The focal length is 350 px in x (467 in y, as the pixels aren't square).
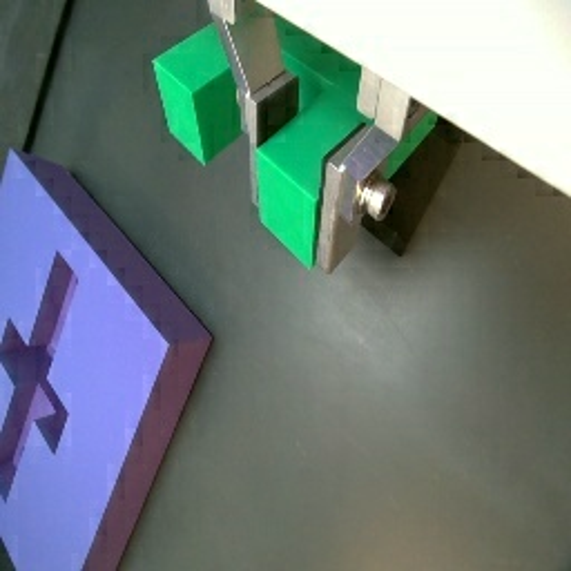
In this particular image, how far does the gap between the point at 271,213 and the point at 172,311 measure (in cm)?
15.2

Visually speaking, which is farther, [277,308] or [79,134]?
[79,134]

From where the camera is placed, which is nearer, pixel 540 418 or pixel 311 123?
pixel 311 123

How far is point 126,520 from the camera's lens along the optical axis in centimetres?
30.0

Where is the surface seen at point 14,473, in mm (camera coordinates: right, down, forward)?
(-259, 137, 339)

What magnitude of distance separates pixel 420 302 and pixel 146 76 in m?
0.281

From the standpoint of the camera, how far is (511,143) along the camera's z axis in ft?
0.218

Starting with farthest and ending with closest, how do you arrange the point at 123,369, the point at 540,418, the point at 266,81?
the point at 123,369 → the point at 540,418 → the point at 266,81

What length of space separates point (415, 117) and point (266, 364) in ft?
0.619

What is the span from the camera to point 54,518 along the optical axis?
287mm

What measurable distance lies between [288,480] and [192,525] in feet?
0.322

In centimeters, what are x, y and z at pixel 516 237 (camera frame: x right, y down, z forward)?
(13.5, -2.2, 19.7)

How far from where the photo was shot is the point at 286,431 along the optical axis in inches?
10.10

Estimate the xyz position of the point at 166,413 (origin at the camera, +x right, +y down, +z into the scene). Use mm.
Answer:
(-89, 74, 275)

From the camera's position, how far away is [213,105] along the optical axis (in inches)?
6.53

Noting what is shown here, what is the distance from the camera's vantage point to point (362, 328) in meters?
0.234

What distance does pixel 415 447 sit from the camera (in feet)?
0.717

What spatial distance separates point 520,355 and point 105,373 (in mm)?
276

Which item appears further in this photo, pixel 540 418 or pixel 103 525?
pixel 103 525

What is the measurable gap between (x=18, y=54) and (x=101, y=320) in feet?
0.865

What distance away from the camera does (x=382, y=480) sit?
227 millimetres

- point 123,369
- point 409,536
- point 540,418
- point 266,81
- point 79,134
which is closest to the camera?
point 266,81

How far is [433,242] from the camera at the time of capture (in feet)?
0.707
